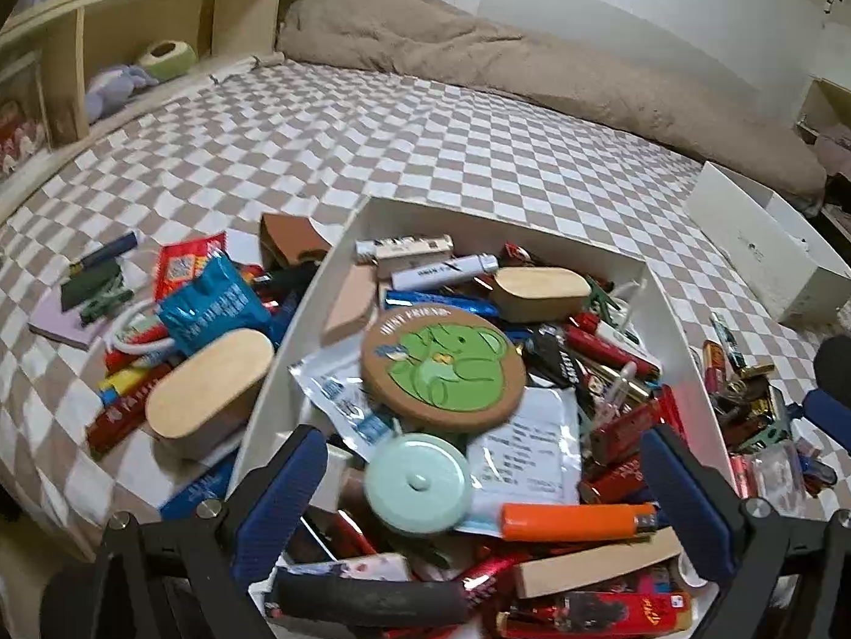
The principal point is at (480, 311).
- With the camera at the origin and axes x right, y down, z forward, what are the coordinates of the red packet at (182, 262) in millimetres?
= (-228, -46, 220)
